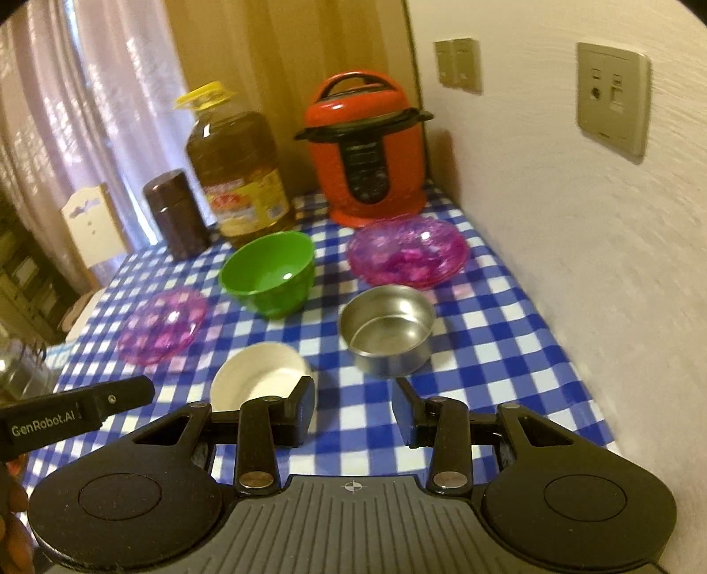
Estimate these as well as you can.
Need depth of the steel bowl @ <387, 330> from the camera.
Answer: The camera is 42.2 cm from the steel bowl @ <387, 330>.
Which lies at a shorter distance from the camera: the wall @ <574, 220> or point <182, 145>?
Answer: The wall @ <574, 220>, I think.
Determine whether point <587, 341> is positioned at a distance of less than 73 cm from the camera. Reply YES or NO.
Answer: YES.
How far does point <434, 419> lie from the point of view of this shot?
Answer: Roughly 9.0 cm from the viewpoint.
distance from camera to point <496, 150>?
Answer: 40.7 cm from the camera.
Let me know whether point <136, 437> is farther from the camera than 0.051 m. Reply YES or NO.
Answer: YES.
